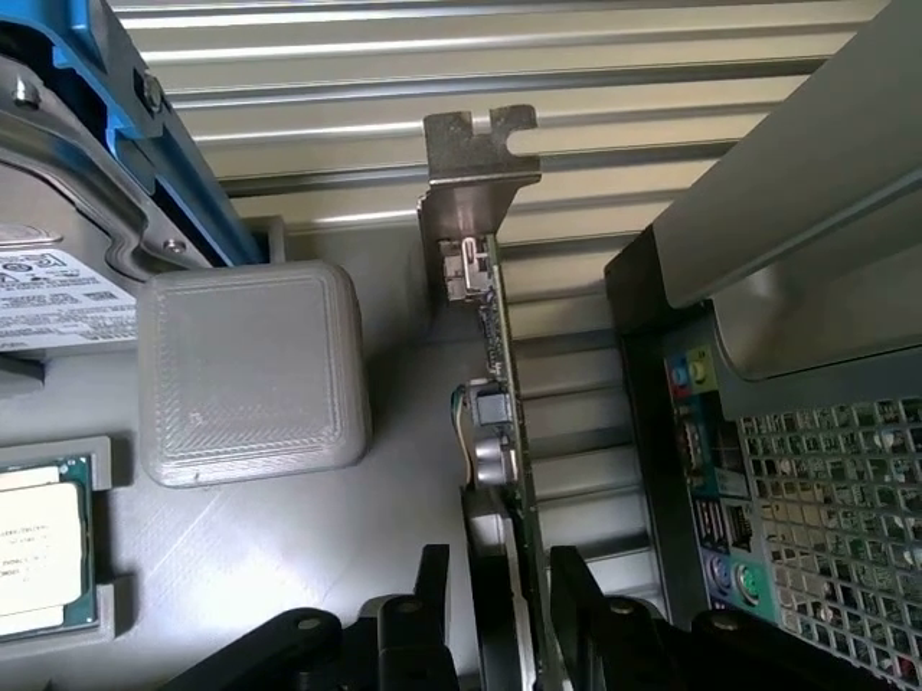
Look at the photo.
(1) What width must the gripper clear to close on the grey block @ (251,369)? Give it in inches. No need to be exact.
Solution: 1 inch
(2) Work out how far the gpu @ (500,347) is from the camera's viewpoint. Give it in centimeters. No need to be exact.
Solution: 13 centimeters
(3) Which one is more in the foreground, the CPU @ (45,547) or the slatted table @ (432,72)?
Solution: the CPU
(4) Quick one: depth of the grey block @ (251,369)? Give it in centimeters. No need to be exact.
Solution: 7 centimeters
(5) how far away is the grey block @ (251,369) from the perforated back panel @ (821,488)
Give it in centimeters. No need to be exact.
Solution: 14 centimeters
